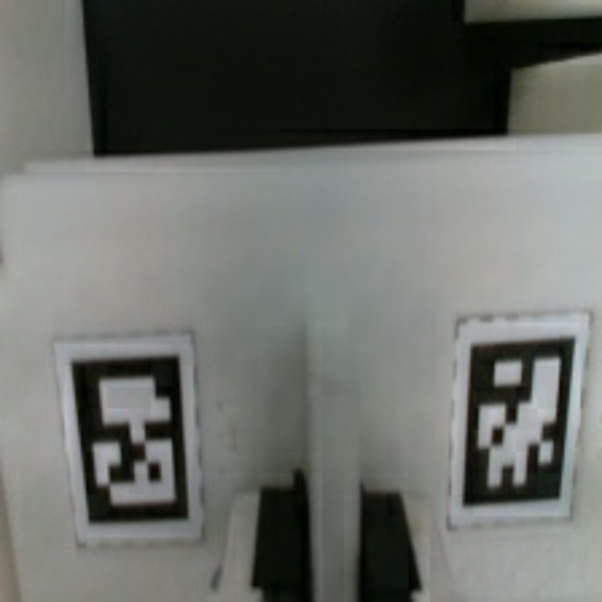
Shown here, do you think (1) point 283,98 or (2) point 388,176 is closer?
(2) point 388,176

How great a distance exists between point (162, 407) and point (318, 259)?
0.03 metres

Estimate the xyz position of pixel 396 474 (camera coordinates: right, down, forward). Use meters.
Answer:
(0.018, 0.020, 0.085)

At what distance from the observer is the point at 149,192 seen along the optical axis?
3.01 inches

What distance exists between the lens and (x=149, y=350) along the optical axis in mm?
81

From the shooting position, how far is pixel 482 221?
7.8cm

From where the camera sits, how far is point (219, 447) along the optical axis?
0.08 meters

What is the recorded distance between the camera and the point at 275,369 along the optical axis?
0.268 ft

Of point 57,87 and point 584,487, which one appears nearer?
point 584,487

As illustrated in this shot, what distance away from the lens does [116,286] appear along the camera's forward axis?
0.08 metres

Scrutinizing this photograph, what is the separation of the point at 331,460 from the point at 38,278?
2.24 inches

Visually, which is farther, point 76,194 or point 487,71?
point 487,71

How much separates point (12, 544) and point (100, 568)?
18 mm

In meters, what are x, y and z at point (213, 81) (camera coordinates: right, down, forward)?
(-0.029, -0.039, 0.136)

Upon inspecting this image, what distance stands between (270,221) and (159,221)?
0.02 m

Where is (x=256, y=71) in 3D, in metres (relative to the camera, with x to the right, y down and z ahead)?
(-0.016, -0.041, 0.136)

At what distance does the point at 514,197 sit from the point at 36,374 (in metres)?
0.09

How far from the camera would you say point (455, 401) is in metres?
0.08

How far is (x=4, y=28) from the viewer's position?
0.432 ft

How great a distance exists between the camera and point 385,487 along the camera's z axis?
85mm
